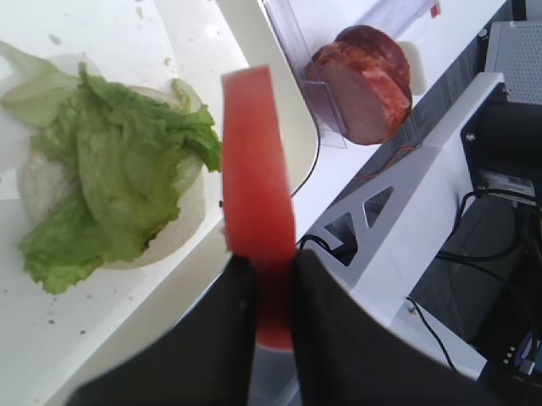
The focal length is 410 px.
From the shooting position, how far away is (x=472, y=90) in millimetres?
415

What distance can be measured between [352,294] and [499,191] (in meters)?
0.206

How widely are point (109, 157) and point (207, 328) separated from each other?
0.108m

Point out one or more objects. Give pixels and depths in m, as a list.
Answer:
- lettuce (110, 178): 0.162 m

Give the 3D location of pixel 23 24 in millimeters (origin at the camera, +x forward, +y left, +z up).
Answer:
(167, 100, 63)

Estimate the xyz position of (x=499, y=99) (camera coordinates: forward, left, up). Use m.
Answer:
(0.413, -0.224, 0.083)

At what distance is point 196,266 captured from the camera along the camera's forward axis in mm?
245

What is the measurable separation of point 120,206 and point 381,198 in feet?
1.112

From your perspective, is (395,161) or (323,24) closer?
(323,24)

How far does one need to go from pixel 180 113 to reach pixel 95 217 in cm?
5.6

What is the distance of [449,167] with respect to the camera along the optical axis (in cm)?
40.2

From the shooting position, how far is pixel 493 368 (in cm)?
41.4

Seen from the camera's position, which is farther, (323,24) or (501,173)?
(501,173)

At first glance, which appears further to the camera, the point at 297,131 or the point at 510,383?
the point at 510,383

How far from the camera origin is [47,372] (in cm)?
20.9

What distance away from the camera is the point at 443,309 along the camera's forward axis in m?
2.432

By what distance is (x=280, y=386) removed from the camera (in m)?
0.459

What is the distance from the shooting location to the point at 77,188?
0.182 m
